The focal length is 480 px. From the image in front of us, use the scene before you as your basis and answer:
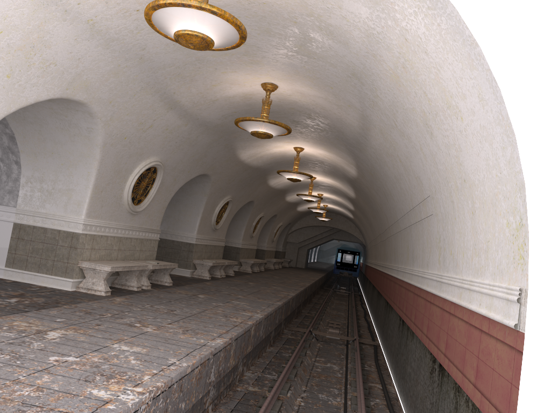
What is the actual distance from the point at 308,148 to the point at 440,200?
7.57 m

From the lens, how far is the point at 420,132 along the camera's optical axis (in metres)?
5.44

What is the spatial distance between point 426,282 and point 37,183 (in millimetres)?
6587

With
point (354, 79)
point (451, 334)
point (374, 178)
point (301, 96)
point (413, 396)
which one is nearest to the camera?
point (451, 334)

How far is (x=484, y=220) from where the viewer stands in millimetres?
3867

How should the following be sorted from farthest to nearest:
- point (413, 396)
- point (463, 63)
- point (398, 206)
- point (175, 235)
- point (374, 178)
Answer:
point (175, 235), point (374, 178), point (398, 206), point (413, 396), point (463, 63)

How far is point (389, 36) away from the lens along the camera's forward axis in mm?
4480

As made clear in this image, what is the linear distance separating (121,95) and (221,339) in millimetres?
3951

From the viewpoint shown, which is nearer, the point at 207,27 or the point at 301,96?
the point at 207,27

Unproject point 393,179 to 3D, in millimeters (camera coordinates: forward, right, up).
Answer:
(8776, 2172, 500)

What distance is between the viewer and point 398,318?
33.6ft

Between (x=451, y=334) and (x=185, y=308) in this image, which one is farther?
(x=185, y=308)

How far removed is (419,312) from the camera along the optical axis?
22.5ft

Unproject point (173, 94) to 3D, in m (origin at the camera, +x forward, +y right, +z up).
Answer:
(8.07, -1.73, 1.89)

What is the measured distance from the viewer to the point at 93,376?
151 inches

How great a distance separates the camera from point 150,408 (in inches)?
147

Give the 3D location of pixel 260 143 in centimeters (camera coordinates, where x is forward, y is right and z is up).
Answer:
(1242, -40, 165)

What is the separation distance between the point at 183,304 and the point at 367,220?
13250mm

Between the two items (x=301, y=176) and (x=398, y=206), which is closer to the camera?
(x=398, y=206)

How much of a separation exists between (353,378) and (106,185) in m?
5.86

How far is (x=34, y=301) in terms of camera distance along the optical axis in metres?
6.59

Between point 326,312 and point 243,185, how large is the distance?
261 inches

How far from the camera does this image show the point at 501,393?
123 inches
